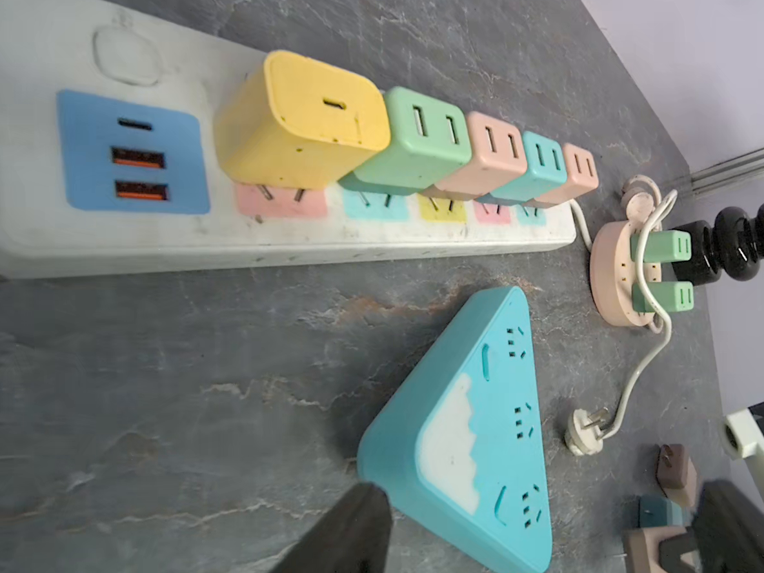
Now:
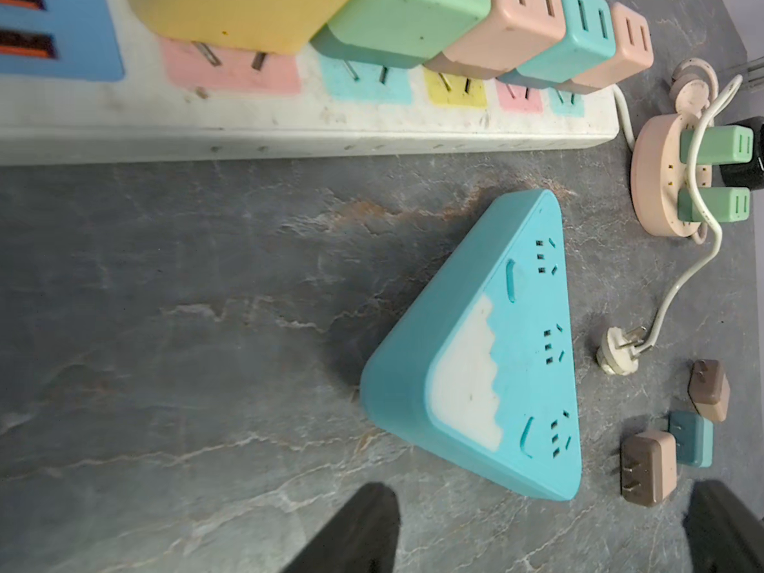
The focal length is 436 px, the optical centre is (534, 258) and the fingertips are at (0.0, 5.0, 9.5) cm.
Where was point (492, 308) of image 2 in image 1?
[470, 384]
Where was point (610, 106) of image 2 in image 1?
[567, 216]
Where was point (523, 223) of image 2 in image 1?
[496, 313]
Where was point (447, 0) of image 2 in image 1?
[441, 154]
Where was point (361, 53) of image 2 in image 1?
[373, 187]
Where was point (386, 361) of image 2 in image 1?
[380, 432]
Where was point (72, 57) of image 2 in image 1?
[177, 199]
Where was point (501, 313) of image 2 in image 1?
[478, 389]
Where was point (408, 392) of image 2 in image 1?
[400, 453]
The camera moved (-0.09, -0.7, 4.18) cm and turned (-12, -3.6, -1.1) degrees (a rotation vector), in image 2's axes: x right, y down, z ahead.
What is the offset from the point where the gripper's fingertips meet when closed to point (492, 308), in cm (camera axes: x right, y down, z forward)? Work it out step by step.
In image 1: (470, 384)
Lens distortion: small, but non-square pixels can throw off triangulation
Depth ≈ 16.8 cm
Right of the camera ≈ -1.7 cm
Down from the camera ≈ 1.8 cm
From the fingertips = (right, down, depth) - fingertips = (-1.7, 1.8, 16.8) - (0.0, 5.0, 9.5) = (-1.7, -3.2, 7.3) cm
Between the fingers? no
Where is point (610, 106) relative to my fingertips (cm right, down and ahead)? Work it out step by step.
In image 1: (567, 216)
Lens distortion: small, but non-square pixels can throw off triangulation
Depth ≈ 28.5 cm
Right of the camera ≈ 4.9 cm
Down from the camera ≈ -9.3 cm
From the fingertips = (right, down, depth) - fingertips = (4.9, -9.3, 28.5) - (0.0, 5.0, 9.5) = (4.9, -14.3, 19.0) cm
Between the fingers? no
